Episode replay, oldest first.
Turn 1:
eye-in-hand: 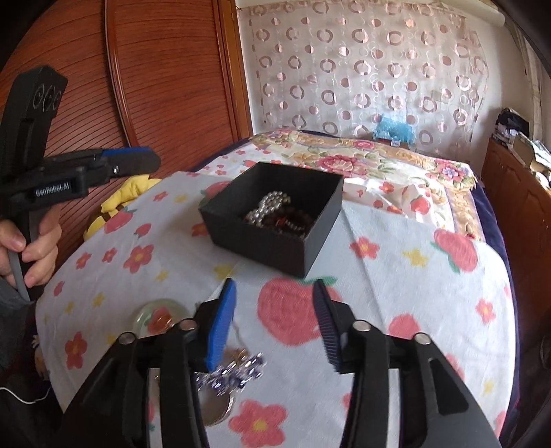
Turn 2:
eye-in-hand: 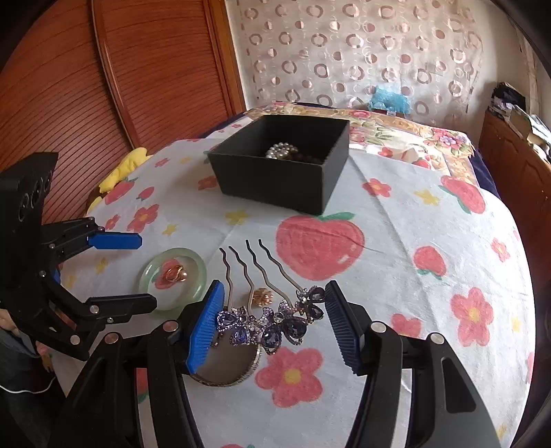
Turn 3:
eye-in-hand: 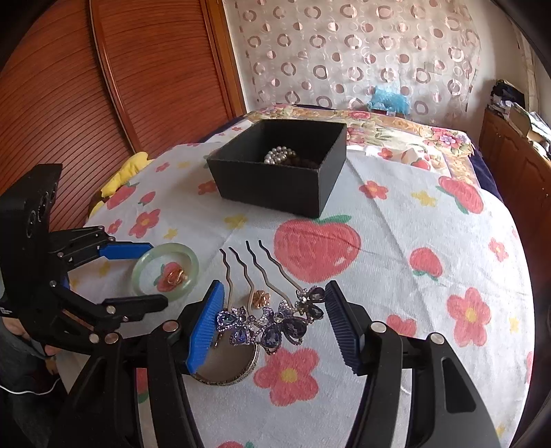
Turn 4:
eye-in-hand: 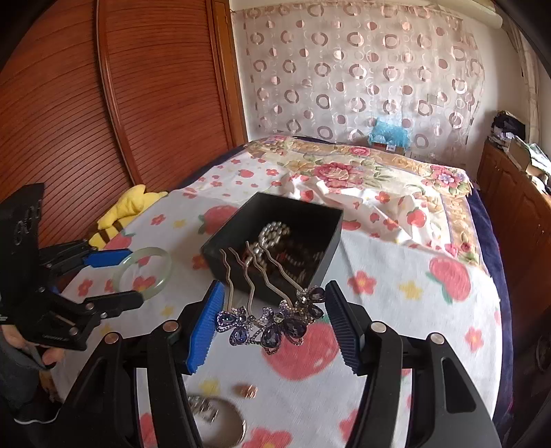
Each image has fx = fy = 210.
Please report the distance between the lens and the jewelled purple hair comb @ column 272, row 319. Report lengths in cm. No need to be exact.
11 cm
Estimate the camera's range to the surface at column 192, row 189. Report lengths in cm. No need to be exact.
78 cm
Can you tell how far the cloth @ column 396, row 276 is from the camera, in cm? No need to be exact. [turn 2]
15 cm
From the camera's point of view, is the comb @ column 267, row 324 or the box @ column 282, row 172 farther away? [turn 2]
the box
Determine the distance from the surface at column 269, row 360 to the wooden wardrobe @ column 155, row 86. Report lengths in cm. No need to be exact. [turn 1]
107 cm
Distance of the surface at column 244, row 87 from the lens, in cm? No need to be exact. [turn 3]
188 cm
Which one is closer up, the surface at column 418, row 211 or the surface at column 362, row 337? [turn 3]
the surface at column 362, row 337
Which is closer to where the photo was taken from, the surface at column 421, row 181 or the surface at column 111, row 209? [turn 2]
the surface at column 421, row 181
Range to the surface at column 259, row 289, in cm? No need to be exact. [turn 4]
22 cm
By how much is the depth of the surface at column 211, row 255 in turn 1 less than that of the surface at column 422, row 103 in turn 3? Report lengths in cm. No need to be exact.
99 cm
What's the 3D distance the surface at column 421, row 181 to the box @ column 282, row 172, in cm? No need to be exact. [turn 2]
18 cm
